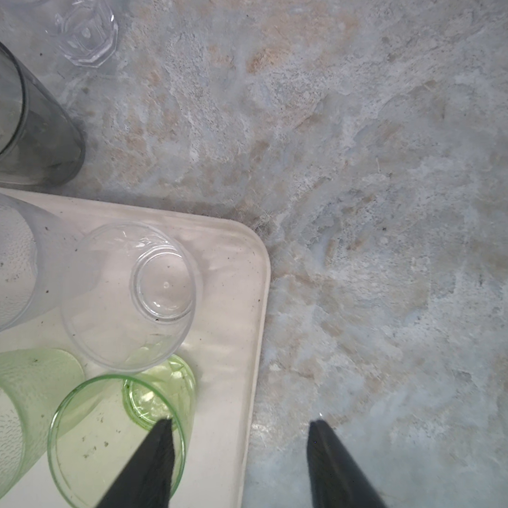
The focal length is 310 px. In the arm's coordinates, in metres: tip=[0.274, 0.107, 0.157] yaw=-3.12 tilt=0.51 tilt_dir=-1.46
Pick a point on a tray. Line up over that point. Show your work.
Tray: pixel (256, 319)
Spot straight below the gripper: (248, 337)
Error right in the picture ≈ 0.006 m
Error up in the picture ≈ 0.013 m
Picture right, in the arm's axes = (cos(yaw), sin(yaw)) = (cos(-3.12), sin(-3.12)) = (-1.000, -0.022)
Picture up, in the arm's axes = (-sin(yaw), cos(yaw)) = (0.022, -1.000)
Move = error right × picture right + error up × picture up = 0.006 × (-1.000, -0.022) + 0.013 × (0.022, -1.000) = (-0.006, -0.013) m
New position = tip + move = (0.274, 0.107) + (-0.006, -0.013) = (0.268, 0.094) m
Length of the move = √((-0.006)² + (-0.013)²) = 0.014 m
Lined up before moving (within 0.02 m)? 0.014 < 0.02, so yes
